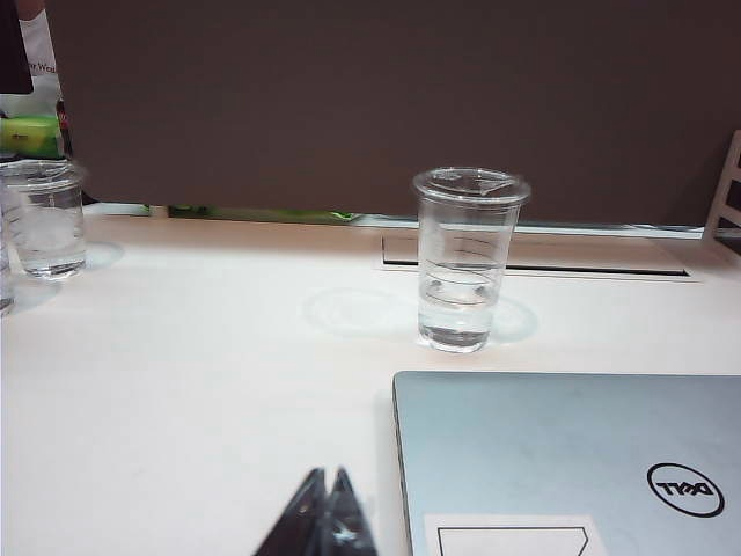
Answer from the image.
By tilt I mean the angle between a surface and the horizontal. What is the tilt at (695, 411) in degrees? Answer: 1 degree
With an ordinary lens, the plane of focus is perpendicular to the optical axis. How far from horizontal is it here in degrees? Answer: 65 degrees
